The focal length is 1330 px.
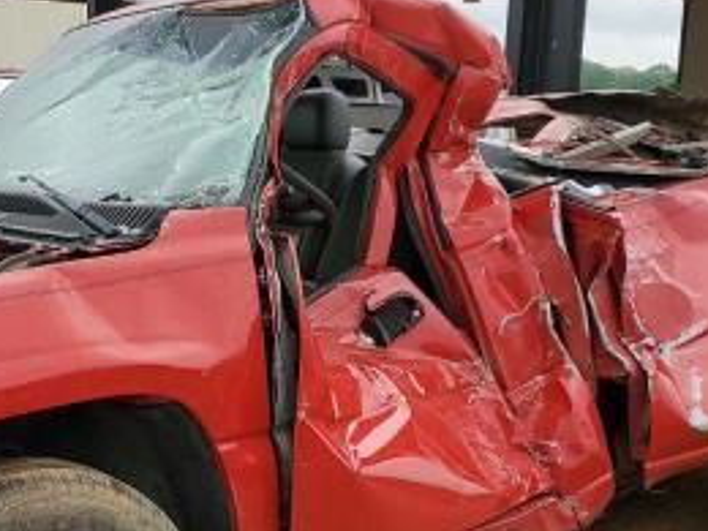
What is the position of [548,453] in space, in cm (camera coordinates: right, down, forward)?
(56, 55, 390)

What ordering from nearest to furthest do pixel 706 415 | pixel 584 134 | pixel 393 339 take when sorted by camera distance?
pixel 393 339 → pixel 706 415 → pixel 584 134

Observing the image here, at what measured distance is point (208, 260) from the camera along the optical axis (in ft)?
10.1

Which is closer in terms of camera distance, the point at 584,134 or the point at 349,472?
the point at 349,472

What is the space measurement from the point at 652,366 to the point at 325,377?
133cm

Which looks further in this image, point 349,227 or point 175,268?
point 349,227

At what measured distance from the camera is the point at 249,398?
311cm

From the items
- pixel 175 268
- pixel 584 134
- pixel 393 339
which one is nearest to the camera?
pixel 175 268

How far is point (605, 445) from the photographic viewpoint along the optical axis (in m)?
4.10

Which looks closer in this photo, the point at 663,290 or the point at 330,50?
the point at 330,50

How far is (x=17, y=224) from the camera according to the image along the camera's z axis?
341cm

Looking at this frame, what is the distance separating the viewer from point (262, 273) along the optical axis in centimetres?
321

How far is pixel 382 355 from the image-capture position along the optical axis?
3525 millimetres

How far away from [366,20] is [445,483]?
1.25 metres

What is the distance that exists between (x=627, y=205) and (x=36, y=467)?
2354 mm

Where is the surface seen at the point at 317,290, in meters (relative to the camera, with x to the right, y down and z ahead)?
(-0.10, 0.07, 3.59)

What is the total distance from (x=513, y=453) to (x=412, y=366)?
1.39ft

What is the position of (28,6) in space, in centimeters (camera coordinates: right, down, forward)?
(-903, -717, 3668)

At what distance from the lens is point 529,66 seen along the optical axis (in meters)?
10.8

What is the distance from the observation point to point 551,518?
386 centimetres

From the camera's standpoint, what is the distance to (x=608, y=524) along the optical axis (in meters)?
5.18

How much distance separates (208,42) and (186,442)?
1226mm

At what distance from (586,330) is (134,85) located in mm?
1565
